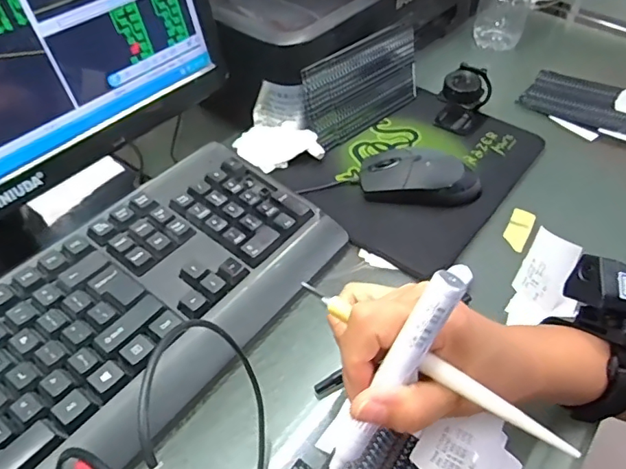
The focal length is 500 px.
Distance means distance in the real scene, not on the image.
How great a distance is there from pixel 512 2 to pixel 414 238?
1.421 ft

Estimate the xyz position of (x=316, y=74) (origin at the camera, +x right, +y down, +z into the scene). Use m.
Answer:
(0.003, -0.151, 0.474)

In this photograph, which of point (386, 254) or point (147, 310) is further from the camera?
point (386, 254)

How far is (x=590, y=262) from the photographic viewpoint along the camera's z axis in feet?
0.947

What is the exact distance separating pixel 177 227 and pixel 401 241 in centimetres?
18.8

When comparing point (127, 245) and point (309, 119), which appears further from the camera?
point (309, 119)

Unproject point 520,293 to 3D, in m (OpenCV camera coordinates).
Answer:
(0.165, 0.047, 0.390)

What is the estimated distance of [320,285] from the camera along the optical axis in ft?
1.352

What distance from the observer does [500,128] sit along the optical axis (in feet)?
1.789

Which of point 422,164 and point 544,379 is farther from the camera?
point 422,164

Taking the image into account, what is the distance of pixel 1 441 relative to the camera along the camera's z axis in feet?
0.999

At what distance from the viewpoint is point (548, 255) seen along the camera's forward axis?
373mm

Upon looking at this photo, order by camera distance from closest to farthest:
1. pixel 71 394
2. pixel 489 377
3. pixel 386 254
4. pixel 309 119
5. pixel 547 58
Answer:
pixel 489 377 → pixel 71 394 → pixel 386 254 → pixel 309 119 → pixel 547 58

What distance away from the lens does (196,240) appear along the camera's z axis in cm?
40.4

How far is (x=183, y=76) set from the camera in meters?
0.459

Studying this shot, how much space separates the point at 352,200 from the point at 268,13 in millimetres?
189

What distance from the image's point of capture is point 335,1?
19.01 inches

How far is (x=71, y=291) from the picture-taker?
36.5 cm

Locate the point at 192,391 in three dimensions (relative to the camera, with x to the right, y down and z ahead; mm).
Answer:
(-82, 107, 351)

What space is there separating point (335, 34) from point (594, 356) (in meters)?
0.359

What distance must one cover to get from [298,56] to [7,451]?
0.362 m

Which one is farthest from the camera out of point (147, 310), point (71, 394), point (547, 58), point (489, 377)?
point (547, 58)

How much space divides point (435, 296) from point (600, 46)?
703mm
